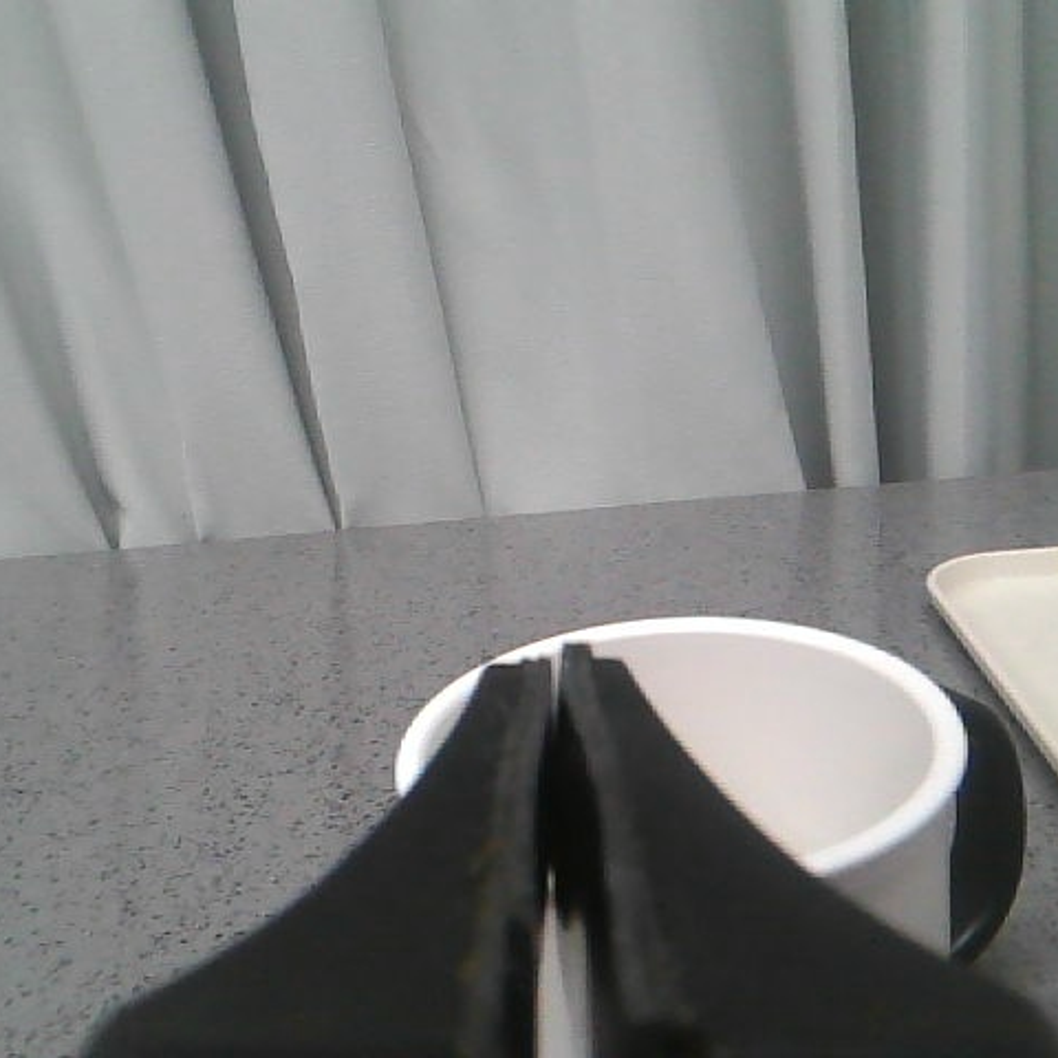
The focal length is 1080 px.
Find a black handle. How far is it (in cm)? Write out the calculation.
Location: (988, 847)
Opposite edges: (984, 705), (989, 941)
Span in pixels = sqrt((989 - 984)^2 + (941 - 705)^2) = 236 px
True span: about 4.9 cm
Distance from the camera = focal length * true span / span in pixels = 1080 * 4.9 / 236 = 22.4 cm
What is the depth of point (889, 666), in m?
0.204
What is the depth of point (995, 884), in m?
0.226
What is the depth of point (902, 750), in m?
0.192
